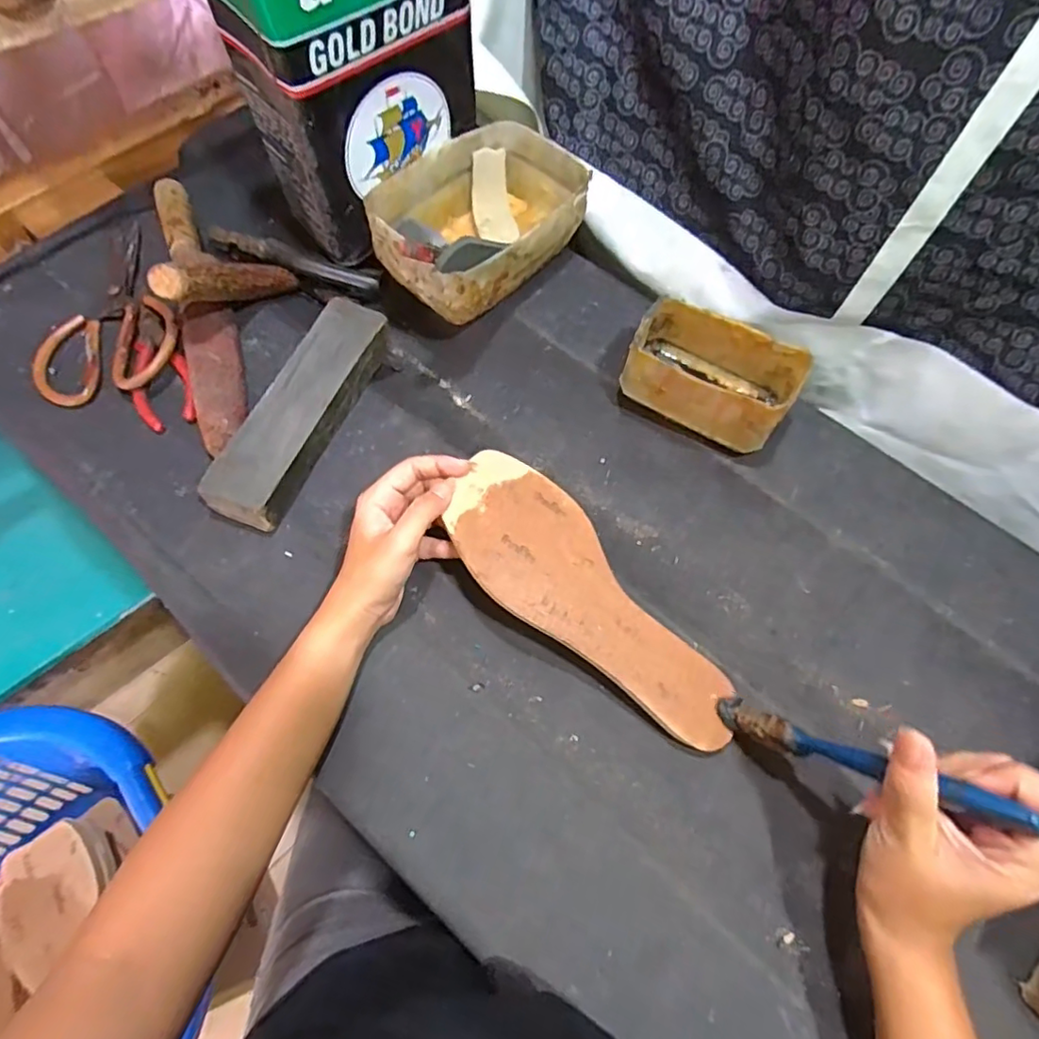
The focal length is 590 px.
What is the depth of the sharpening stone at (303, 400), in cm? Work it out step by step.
Edge pixels: (363, 305), (227, 518)
Physical size ≈ 19.0 cm
Size in the image = √((363 − 227)² + (518 − 305)²) = 253 px
Distance from the camera = focal length × physical size ÷ size in the image = 590 × 19.0 ÷ 253 = 44.3 cm
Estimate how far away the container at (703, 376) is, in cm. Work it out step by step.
Edge pixels: (632, 340), (790, 409)
Physical size ≈ 13.6 cm
Size in the image = √((790 − 632)² + (409 − 340)²) = 172 px
Distance from the camera = focal length × physical size ÷ size in the image = 590 × 13.6 ÷ 172 = 46.7 cm
